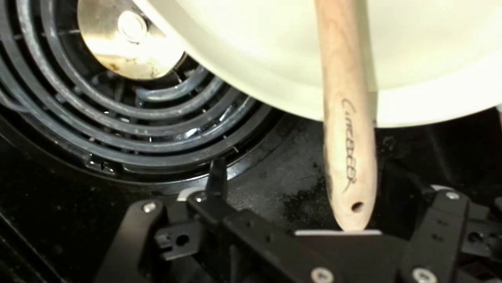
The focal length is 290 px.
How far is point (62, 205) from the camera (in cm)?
22.2
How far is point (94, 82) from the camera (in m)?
0.18
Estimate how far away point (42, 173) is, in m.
0.21
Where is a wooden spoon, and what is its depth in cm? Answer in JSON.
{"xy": [347, 137], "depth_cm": 12.2}
